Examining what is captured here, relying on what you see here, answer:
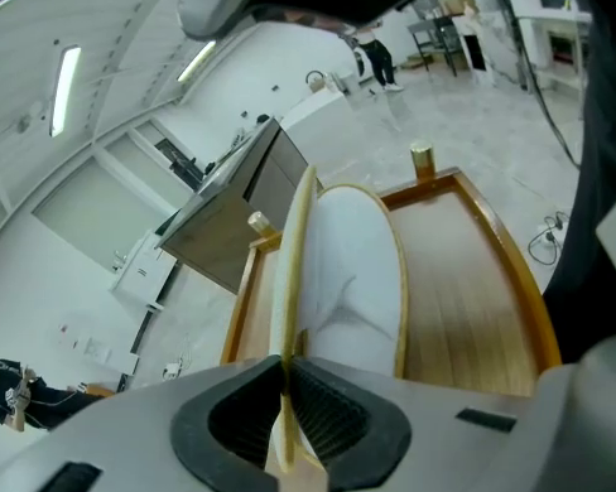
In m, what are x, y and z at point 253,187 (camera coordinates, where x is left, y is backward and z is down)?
(0.164, -0.559, -0.182)

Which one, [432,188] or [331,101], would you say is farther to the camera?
[331,101]

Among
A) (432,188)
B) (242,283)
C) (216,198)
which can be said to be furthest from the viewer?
(216,198)

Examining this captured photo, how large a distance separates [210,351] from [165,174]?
156.07 inches

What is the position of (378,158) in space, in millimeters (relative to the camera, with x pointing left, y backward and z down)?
(-606, -1567, -754)

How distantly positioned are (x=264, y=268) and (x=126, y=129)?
4.907 m

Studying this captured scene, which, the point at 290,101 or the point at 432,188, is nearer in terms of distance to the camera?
the point at 432,188

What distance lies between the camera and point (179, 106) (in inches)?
156.06

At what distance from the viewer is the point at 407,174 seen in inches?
49.53

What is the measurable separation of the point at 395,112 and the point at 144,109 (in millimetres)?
4743

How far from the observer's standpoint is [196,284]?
76.99 inches

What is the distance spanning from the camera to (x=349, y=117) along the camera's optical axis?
1.505 metres

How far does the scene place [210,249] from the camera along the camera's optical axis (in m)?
0.630

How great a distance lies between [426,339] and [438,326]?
0.046 feet

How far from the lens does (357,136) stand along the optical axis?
63.59 inches

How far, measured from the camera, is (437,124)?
1.440m

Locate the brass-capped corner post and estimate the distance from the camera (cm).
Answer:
(420, 158), 18.7 cm

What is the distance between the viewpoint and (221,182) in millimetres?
468
